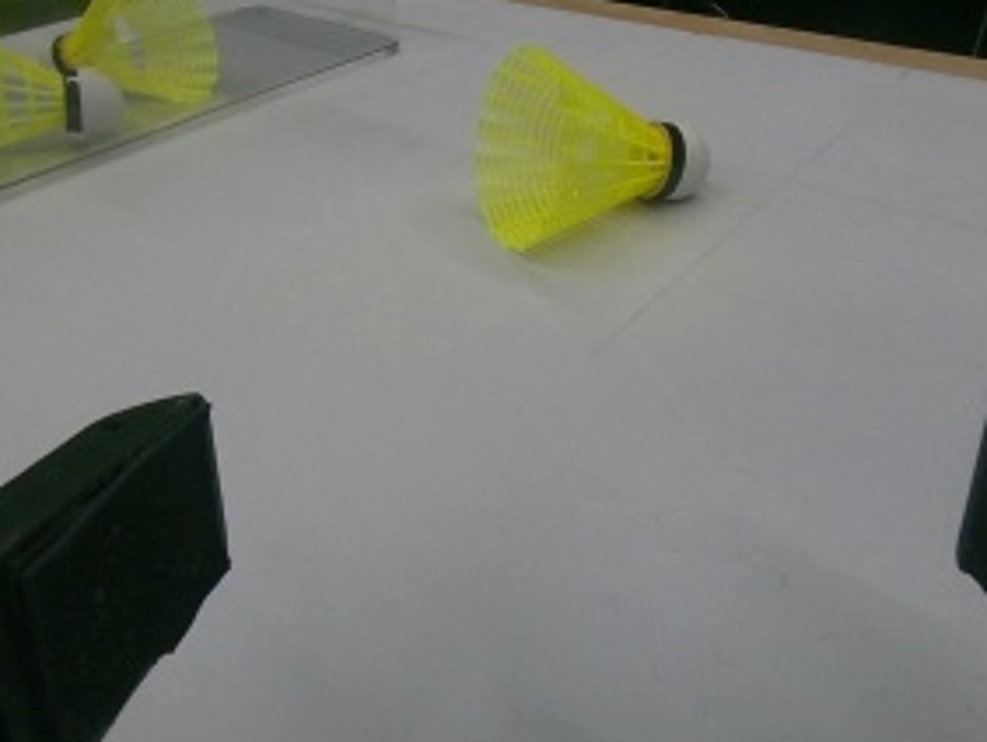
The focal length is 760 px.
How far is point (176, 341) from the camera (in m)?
0.229
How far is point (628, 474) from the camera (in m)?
0.183
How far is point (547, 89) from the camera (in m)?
0.246
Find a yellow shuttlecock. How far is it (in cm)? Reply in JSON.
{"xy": [138, 40], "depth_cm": 32.2}
